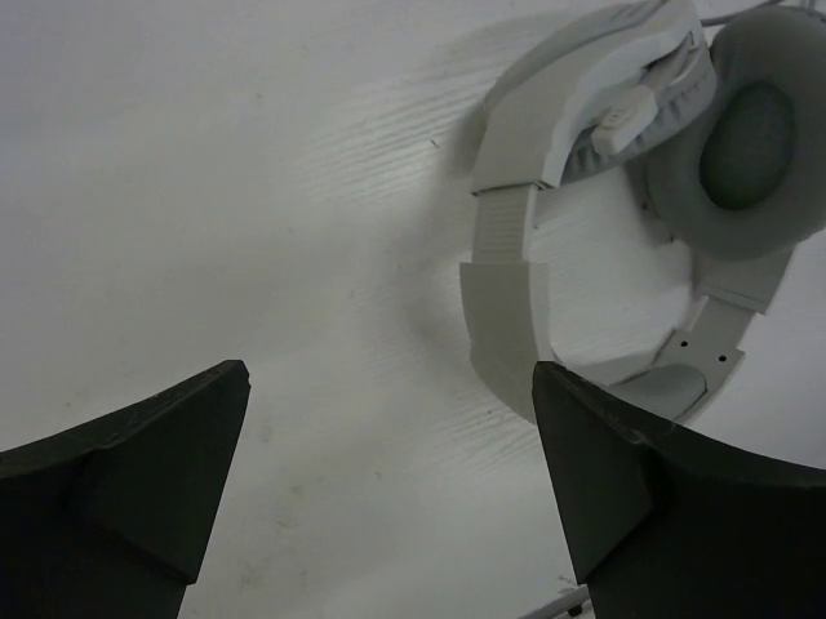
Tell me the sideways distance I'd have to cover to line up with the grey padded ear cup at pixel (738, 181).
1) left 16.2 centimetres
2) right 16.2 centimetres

2

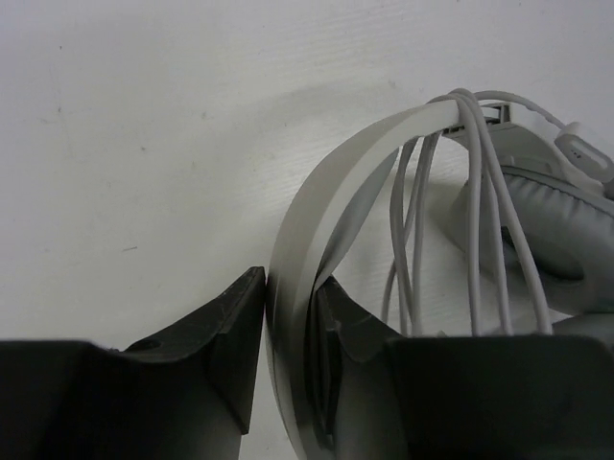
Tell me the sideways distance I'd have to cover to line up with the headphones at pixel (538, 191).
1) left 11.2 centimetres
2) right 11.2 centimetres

2

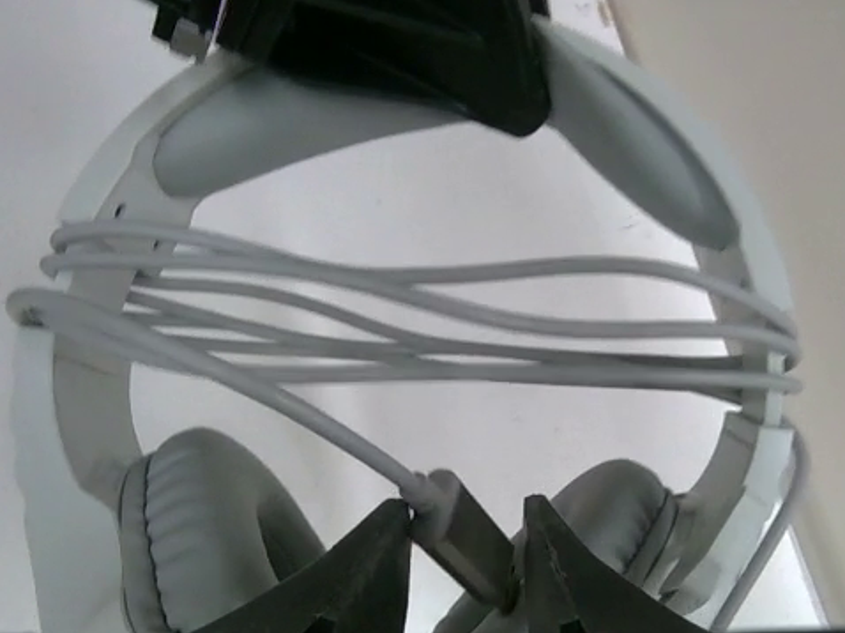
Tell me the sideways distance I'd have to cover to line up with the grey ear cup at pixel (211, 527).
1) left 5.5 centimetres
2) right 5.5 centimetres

1

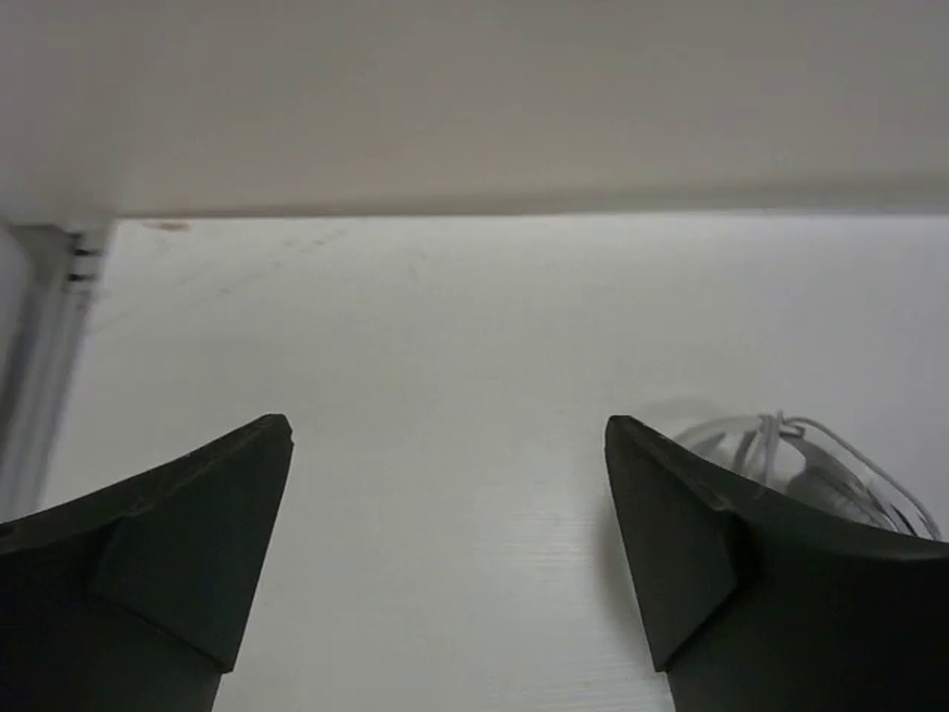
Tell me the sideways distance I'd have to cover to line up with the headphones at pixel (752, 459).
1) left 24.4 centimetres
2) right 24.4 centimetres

2

